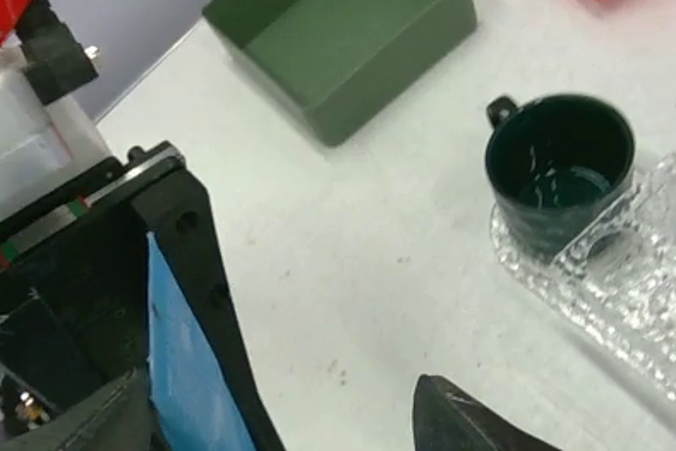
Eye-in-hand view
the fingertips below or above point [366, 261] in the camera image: below
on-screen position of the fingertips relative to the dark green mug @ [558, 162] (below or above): below
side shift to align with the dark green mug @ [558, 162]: right 19.4 centimeters
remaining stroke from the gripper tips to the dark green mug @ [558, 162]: 30.8 centimeters
